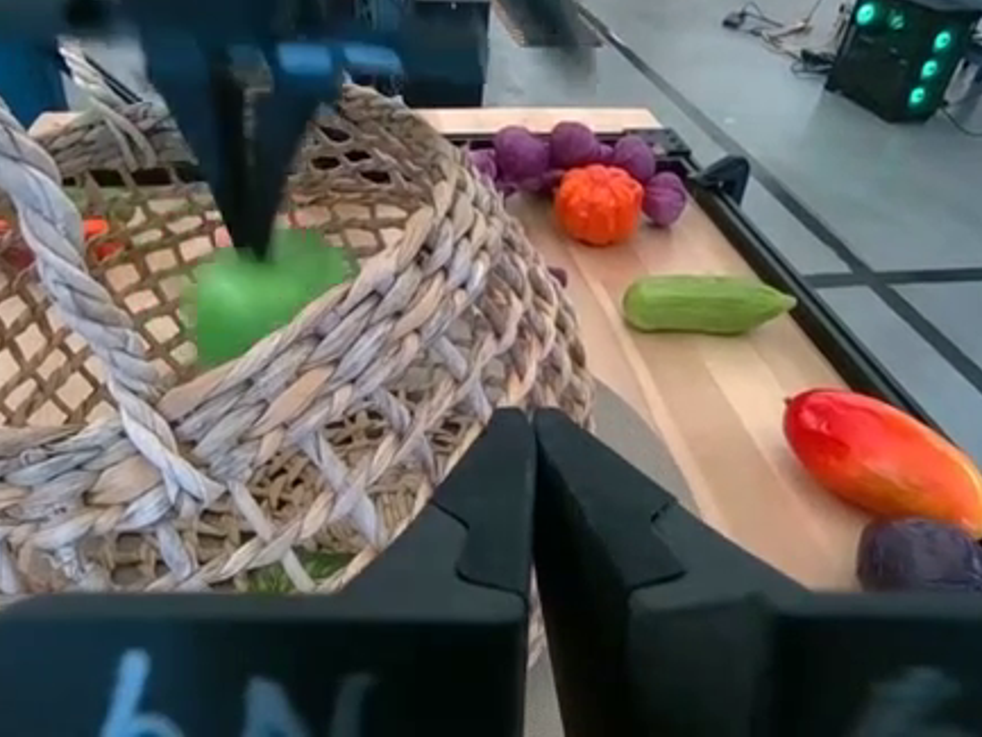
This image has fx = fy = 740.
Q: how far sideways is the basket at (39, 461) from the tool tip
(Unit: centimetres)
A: Roughly 11.9 centimetres left for the basket at (39, 461).
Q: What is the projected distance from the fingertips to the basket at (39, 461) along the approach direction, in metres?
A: 0.071 metres in the pointing direction.
